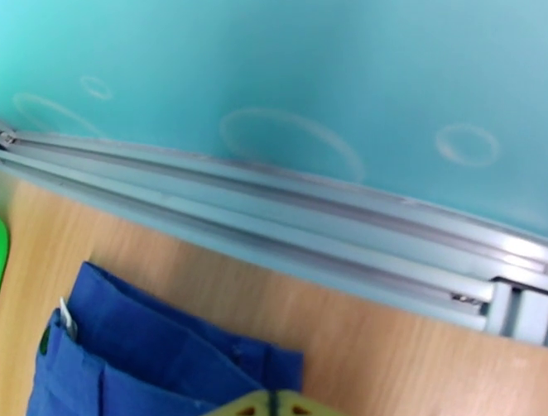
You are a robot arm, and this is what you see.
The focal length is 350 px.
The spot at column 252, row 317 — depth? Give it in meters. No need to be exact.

0.16 meters.

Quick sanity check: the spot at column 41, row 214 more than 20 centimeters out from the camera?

Yes.

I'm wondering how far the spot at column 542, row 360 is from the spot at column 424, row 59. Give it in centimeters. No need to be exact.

14 centimeters.

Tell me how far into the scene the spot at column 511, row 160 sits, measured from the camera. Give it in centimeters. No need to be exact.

13 centimeters.

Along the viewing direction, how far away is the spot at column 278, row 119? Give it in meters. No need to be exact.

0.19 meters.

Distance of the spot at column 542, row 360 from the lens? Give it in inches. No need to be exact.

4 inches.

